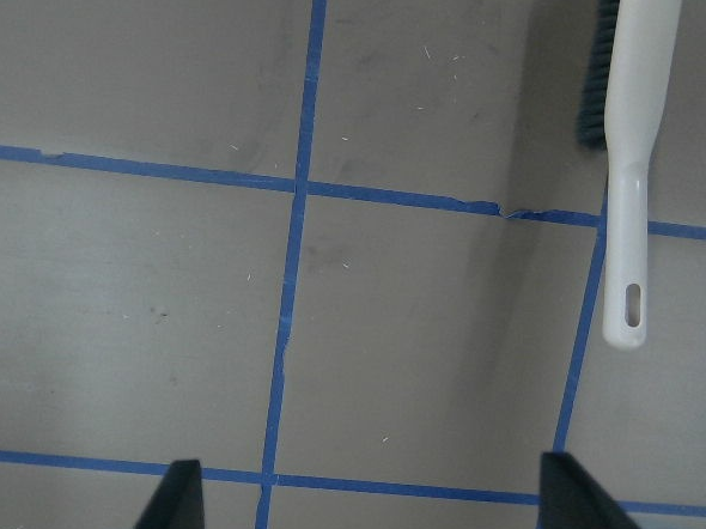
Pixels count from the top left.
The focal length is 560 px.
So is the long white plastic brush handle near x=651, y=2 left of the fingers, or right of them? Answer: right
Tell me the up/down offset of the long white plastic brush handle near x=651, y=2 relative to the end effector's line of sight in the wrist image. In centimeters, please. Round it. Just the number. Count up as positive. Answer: 20
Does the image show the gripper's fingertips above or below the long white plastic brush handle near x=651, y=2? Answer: below
